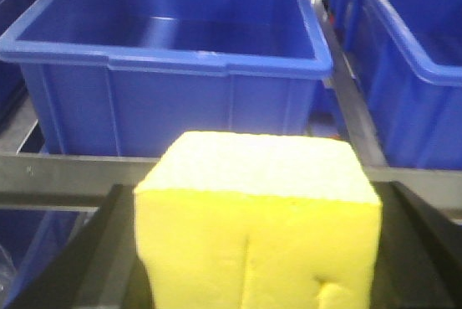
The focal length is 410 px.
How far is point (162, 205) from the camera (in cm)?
8.0
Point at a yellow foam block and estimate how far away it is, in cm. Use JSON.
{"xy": [256, 233], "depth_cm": 8.1}
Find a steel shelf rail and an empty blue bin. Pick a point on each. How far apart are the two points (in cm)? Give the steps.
Steel shelf rail: at (39, 179), depth ≈ 52.4 cm
Empty blue bin: at (165, 58), depth ≈ 43.7 cm
Gap across the image ≈ 22.8 cm
Depth gap = 52.4 - 43.7 = 8.7 cm
Distance = √(gap across the image² + depth gap²) = √(22.8² + 8.7²) = 24.4 cm
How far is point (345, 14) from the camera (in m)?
0.802
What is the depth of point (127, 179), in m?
0.529
